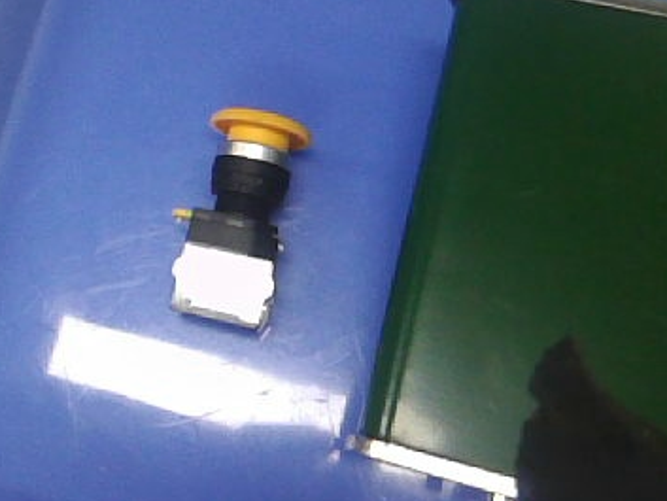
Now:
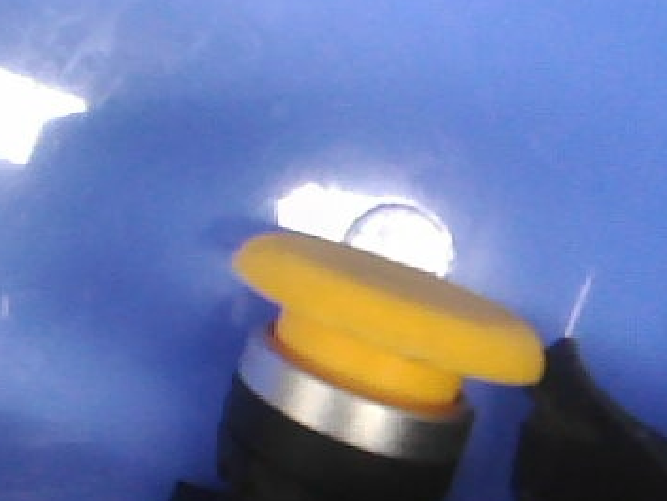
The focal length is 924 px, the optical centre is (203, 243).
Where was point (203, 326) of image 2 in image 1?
[208, 168]
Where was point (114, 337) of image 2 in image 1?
[176, 175]
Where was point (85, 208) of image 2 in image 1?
[163, 132]
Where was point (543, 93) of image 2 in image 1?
[323, 74]
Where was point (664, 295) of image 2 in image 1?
[378, 139]
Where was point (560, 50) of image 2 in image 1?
[327, 59]
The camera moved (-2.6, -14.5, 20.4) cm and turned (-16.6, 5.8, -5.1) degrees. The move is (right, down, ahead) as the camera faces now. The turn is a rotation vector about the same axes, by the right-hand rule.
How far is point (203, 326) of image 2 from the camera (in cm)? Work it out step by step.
In image 1: (208, 168)
Lens distortion: small
Corrected for the turn = (208, 168) rotated by (16.6, -5.8, 5.1) degrees = (130, -121)
Shift in y = -121 − 326 = -447 px
Pixels from centre = -121 − 243 = -364 px
Depth = (focal length × move down − pixels from centre × move ahead) / shift = (924 × (-14.5) − (-364) × 20.4) / (-447) = (-13398 − (-7425.6)) / (-447) = -5972.4 / (-447) = 13.4 cm
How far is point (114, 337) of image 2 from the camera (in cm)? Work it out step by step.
In image 1: (176, 175)
Lens distortion: small
Corrected for the turn = (176, 175) rotated by (16.6, -5.8, 5.1) degrees = (95, -117)
Shift in y = -117 − 337 = -454 px
Pixels from centre = -117 − 243 = -360 px
Depth = (focal length × move down − pixels from centre × move ahead) / shift = (924 × (-14.5) − (-360) × 20.4) / (-454) = (-13398 − (-7344)) / (-454) = -6054 / (-454) = 13.3 cm
